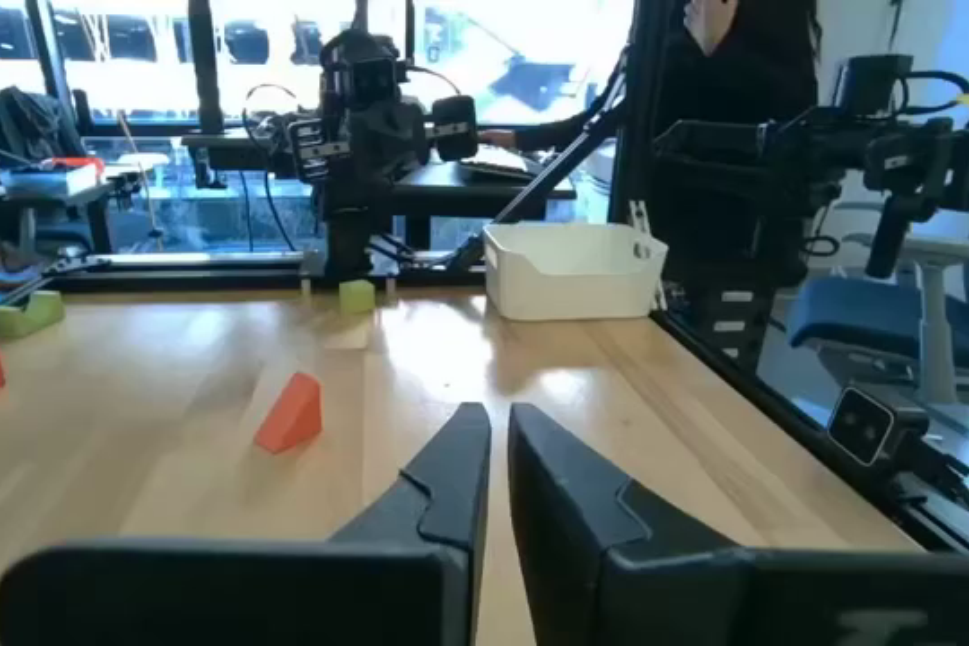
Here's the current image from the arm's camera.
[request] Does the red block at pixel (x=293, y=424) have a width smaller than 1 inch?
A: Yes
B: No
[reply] B
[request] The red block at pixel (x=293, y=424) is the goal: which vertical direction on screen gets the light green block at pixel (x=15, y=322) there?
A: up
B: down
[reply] B
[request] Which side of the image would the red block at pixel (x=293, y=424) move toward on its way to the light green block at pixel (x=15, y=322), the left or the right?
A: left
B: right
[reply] A
